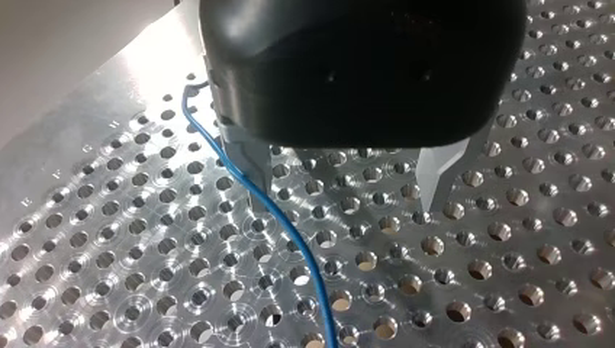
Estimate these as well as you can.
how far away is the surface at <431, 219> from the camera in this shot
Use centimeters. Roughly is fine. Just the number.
19
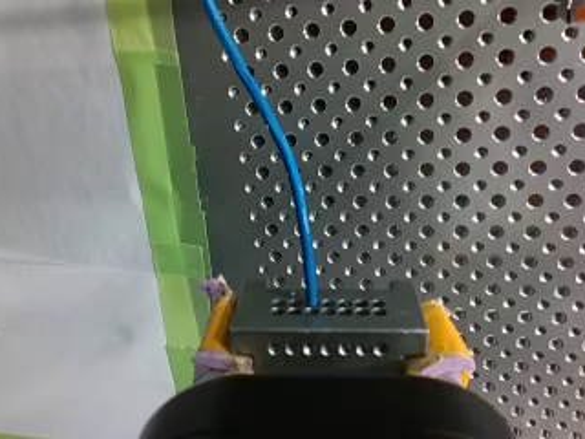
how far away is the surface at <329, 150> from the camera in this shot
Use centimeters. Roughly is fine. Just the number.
33
